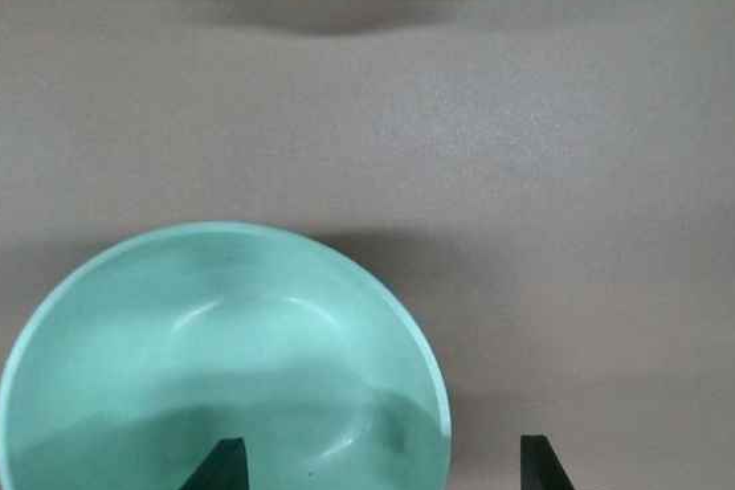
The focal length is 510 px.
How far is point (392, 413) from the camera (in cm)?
19.0
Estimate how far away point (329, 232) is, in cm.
19.6
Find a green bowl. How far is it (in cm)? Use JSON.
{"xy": [200, 334], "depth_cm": 19.3}
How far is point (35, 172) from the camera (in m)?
0.185
